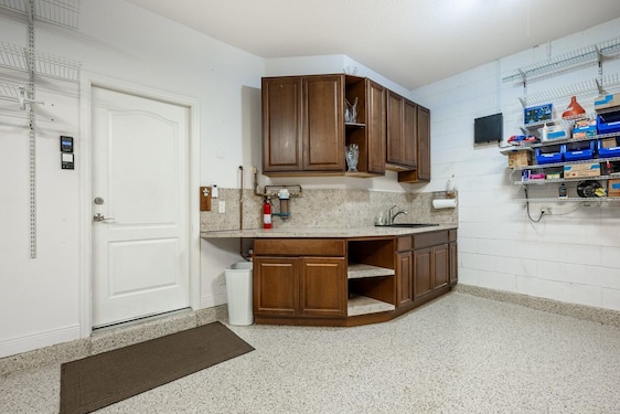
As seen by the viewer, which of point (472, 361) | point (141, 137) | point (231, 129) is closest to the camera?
point (472, 361)

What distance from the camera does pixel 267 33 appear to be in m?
3.03

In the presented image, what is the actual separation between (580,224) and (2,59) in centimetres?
527

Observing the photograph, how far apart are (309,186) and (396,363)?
211 cm

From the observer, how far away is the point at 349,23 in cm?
286

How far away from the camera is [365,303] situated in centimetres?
292

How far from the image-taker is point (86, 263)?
2337 millimetres

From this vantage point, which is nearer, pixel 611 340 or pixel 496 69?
pixel 611 340

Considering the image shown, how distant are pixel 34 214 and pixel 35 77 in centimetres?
103

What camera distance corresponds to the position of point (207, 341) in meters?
2.51

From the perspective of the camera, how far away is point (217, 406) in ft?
5.43

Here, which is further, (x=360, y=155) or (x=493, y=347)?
(x=360, y=155)

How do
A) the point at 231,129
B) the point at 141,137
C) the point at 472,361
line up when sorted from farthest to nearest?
the point at 231,129
the point at 141,137
the point at 472,361

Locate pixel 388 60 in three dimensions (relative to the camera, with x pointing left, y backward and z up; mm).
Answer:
(-998, -3568, 1858)

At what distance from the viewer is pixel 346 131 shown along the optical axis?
3.43 metres

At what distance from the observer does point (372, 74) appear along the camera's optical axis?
3827mm

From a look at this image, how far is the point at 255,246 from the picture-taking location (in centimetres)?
277

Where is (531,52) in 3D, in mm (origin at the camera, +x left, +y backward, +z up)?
(-2584, -3261, 1805)

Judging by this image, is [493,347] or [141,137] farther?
[141,137]

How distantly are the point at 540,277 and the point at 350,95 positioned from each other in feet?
10.1

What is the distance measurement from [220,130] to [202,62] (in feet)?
2.37

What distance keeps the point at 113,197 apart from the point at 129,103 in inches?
34.7

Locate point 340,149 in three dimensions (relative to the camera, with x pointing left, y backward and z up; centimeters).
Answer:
(-33, -311, 63)
